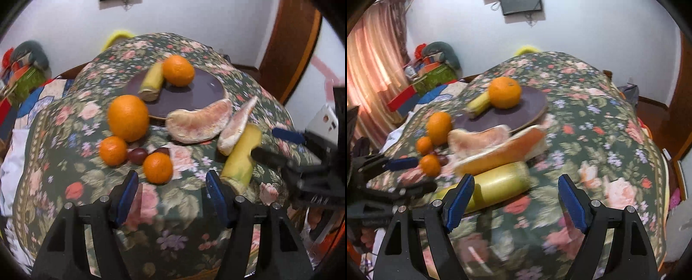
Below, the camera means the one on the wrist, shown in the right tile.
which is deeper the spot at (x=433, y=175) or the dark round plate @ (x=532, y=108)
The dark round plate @ (x=532, y=108).
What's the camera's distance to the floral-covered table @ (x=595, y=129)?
~0.200 m.
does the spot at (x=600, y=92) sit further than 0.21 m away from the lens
Yes.
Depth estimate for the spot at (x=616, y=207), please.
~0.115 m.
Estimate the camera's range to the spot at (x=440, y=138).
~0.212 m.
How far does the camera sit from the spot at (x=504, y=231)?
~0.111 m.
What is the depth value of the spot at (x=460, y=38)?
~1.129 m.
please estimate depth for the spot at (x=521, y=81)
~0.462 m.
